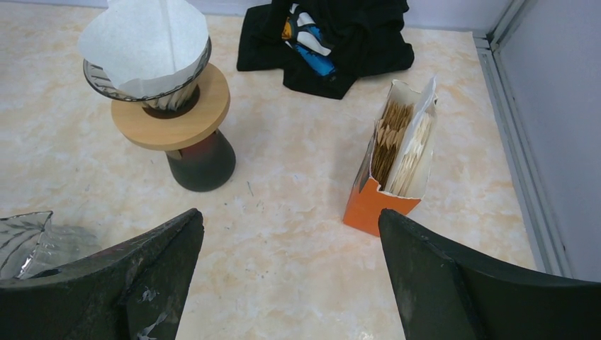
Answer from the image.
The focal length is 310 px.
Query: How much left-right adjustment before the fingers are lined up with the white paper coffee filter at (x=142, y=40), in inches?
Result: Roughly 5.7 in left for the white paper coffee filter at (x=142, y=40).
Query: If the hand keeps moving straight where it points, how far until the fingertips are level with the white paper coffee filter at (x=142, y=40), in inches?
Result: Looks like 7.9 in.
